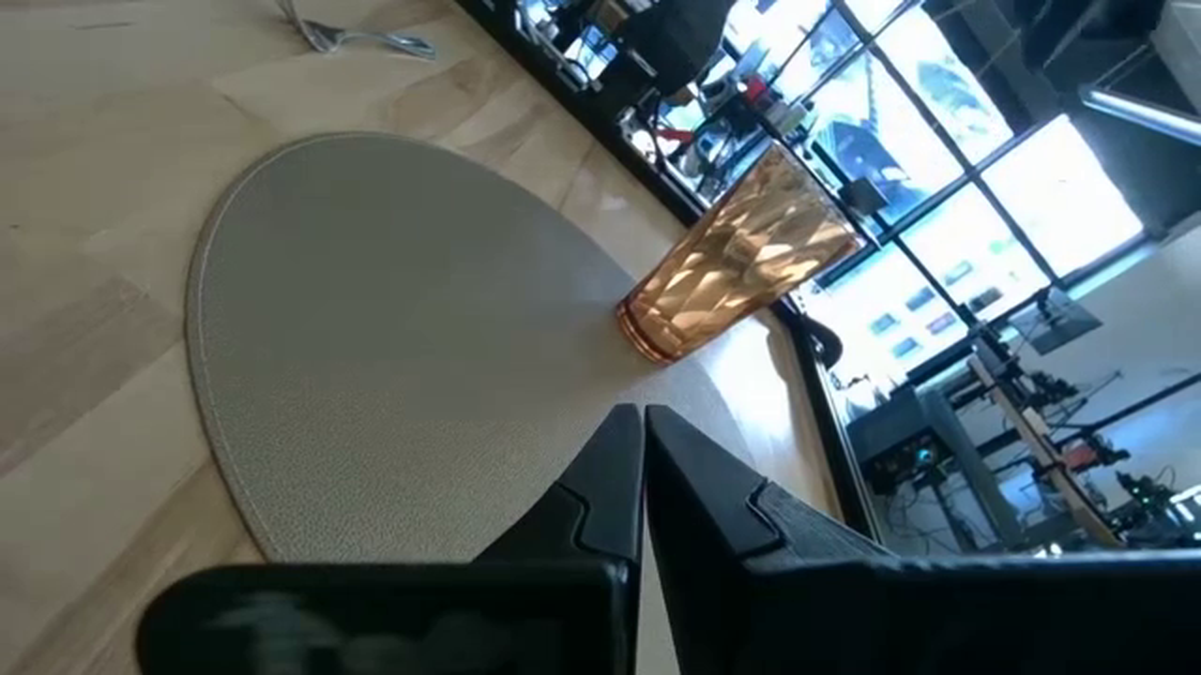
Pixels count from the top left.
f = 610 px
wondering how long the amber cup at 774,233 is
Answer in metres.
0.161

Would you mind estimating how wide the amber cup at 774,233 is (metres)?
0.072

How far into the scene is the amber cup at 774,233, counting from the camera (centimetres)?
37.9

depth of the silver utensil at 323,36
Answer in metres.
0.394

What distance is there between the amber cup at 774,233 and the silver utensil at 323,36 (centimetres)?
31.7

